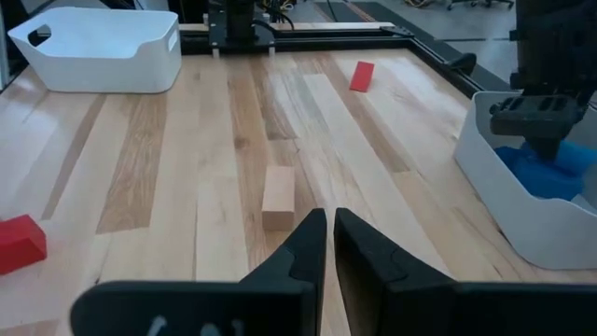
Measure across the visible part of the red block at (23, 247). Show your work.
Actual size ≈ 4.1 cm
Opposite edges: (23, 216), (23, 266)
Apparent size = 266 - 216 = 50 px
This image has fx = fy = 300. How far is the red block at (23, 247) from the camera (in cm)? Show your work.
Depth = focal length * actual size / apparent size = 300 * 4.1 / 50 = 24.6 cm
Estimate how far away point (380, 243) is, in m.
0.08
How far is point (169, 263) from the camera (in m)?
0.26
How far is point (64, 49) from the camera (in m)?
0.48
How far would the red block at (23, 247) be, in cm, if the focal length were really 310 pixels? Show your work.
Depth = focal length * actual size / apparent size = 310 * 4.1 / 50 = 25.4 cm
